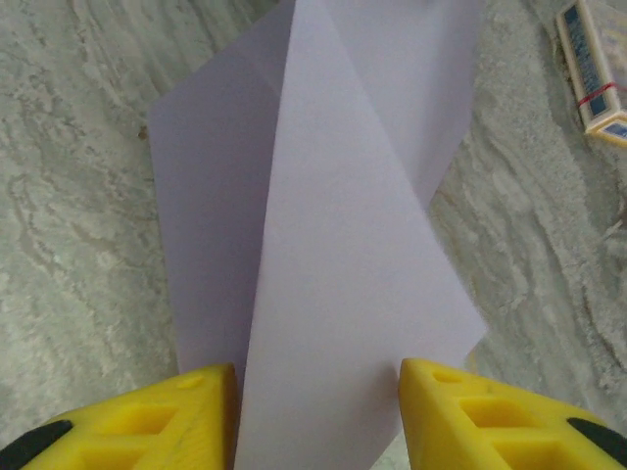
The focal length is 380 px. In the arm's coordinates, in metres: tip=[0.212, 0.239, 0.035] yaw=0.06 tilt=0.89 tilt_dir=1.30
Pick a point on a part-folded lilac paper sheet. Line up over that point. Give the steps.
Part-folded lilac paper sheet: at (334, 313)
Spot straight below the gripper: (319, 380)
Error right in the image ≈ -0.002 m
Error up in the image ≈ 0.013 m
Image right, in the arm's axes = (cos(yaw), sin(yaw)) = (cos(0.06), sin(0.06)) = (0.998, 0.060)
Image up, in the arm's axes = (-sin(yaw), cos(yaw)) = (-0.060, 0.998)
Move = error right × image right + error up × image up = -0.002 × (0.998, 0.060) + 0.013 × (-0.060, 0.998) = (-0.003, 0.013) m
New position = tip + move = (0.212, 0.239) + (-0.003, 0.013) = (0.209, 0.252) m
Length of the move = √((-0.003)² + 0.013²) = 0.013 m
Lined up already (within 0.02 m)? 0.013 < 0.02, so yes
